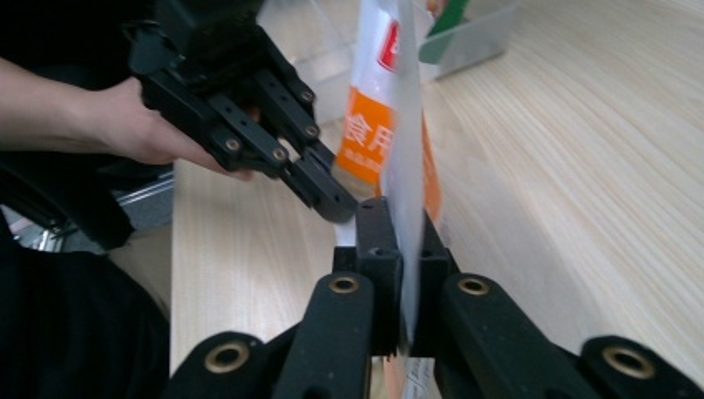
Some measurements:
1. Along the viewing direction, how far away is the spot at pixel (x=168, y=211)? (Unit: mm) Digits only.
1206
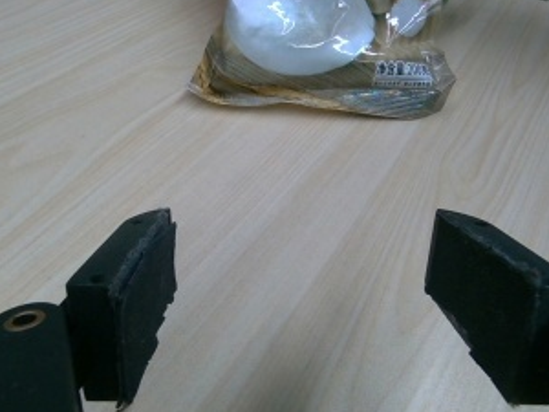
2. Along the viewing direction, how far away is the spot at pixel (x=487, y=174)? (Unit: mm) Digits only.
209
